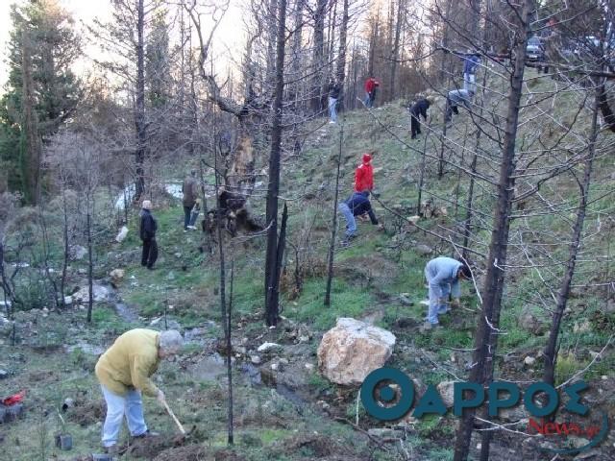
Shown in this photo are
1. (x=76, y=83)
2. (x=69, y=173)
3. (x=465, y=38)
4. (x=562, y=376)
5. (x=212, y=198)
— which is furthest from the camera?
(x=76, y=83)

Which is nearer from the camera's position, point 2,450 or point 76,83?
point 2,450

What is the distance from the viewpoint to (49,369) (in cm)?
799

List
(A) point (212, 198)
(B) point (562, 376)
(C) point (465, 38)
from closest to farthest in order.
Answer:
1. (C) point (465, 38)
2. (B) point (562, 376)
3. (A) point (212, 198)

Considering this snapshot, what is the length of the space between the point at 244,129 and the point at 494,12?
7.68 meters

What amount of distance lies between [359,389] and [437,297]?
1.98 m

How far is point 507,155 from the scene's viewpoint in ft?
13.1

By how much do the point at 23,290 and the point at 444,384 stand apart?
7.87m

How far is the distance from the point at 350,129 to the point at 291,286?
10.9m

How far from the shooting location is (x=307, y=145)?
19859 mm

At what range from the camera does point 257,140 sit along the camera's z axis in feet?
42.3

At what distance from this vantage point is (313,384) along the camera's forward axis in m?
7.75

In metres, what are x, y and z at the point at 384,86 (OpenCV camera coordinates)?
(3.55, -6.60, 26.95)

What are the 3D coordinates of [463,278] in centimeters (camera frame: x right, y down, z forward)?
(224, 68, 843)

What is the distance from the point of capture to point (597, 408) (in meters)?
6.42

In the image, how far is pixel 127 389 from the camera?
18.1 ft

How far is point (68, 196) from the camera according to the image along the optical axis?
1619cm

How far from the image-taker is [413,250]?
36.4ft

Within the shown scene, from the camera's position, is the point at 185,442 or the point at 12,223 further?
the point at 12,223

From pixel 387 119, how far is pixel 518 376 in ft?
44.1

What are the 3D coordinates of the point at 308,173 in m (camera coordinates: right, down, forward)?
(0.04, -1.69, 17.34)

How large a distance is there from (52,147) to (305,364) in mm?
15119
